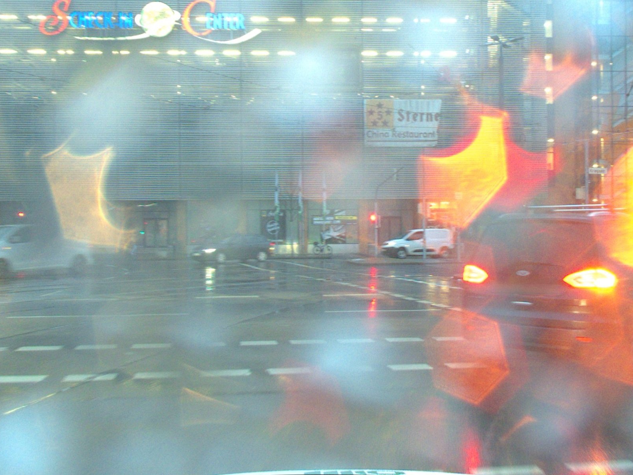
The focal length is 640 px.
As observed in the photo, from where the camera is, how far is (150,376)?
6.77 metres

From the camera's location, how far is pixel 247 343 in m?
8.58

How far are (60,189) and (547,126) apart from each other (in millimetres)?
43255

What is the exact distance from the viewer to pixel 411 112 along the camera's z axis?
5658 centimetres

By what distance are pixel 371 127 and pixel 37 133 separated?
29029 mm

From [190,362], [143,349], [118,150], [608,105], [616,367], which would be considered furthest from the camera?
[118,150]

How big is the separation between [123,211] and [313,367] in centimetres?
5208

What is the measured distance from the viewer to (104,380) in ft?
21.6

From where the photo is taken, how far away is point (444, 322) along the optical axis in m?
6.79

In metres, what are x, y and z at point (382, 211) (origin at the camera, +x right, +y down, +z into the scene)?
(6.14, -2.33, 59.25)

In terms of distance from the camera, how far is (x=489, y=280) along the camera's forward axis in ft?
22.7

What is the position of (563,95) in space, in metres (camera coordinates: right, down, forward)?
(24.53, -13.41, 63.04)

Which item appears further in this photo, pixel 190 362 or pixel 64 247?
pixel 64 247

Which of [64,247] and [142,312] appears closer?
[142,312]

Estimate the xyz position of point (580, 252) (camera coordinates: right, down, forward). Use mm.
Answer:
(2640, 141, 6371)

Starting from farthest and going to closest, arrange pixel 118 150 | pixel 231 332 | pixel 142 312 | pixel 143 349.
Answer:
pixel 118 150 > pixel 142 312 > pixel 231 332 > pixel 143 349

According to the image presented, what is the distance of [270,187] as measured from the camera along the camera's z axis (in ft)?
184

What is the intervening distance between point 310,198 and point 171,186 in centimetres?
1223

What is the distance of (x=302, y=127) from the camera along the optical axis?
56399 mm

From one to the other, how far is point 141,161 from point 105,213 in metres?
5.46

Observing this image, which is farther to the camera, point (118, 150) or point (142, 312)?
point (118, 150)

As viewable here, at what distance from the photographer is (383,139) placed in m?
56.4

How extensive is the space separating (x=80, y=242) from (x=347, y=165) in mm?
34281
